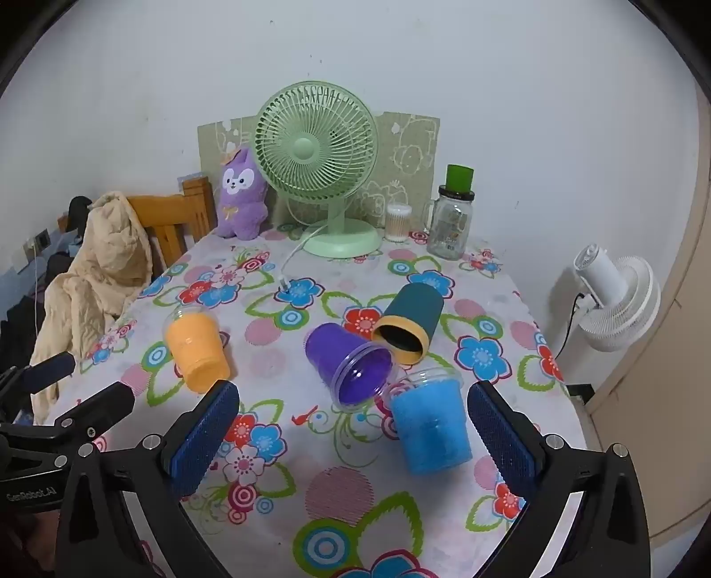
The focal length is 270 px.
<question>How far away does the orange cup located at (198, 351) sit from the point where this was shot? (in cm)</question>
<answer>The orange cup located at (198, 351) sits about 24.9 centimetres away.</answer>
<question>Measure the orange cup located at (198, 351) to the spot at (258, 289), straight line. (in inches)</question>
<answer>That's roughly 7.8 inches.</answer>
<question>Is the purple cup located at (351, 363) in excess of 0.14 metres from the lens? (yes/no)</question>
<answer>yes</answer>
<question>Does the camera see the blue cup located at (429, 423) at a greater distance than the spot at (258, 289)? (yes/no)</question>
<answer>no</answer>
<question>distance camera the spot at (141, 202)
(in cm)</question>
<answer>The camera is 60.6 centimetres from the spot at (141, 202).</answer>
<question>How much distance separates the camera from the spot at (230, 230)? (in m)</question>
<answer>Close to 0.586 metres.</answer>
